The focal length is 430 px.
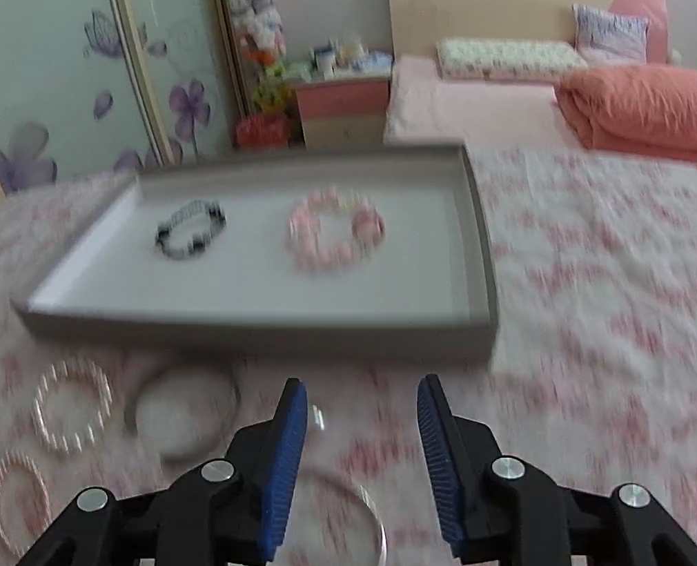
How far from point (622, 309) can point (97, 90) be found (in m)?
1.531

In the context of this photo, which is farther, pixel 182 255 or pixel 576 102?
pixel 576 102

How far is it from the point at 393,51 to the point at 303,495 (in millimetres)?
2170

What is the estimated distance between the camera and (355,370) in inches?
8.30

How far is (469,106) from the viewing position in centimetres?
131.7

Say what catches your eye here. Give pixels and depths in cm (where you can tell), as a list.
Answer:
- thin silver bangle (323,552)
- open metal cuff (185,411): 20.3 cm
- grey shallow tray (254,335): 20.2 cm
- pink bead bracelet (337,231)
- black bead bracelet (190,232)

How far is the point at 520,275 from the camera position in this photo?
24.7cm

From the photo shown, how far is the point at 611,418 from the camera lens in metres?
0.164

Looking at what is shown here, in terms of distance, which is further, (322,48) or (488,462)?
(322,48)

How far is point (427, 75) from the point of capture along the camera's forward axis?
1.615 metres

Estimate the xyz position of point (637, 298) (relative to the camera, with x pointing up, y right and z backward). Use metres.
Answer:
(-0.010, 0.176, -0.217)

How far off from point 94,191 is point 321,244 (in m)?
0.353

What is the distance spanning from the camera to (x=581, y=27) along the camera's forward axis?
1518 millimetres

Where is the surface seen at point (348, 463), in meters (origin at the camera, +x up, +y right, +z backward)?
(-0.078, -0.001, -0.173)

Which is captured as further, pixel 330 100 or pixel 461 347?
pixel 330 100

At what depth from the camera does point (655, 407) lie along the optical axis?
161 mm

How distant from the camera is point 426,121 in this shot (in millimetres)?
1243

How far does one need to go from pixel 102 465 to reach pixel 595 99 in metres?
1.228
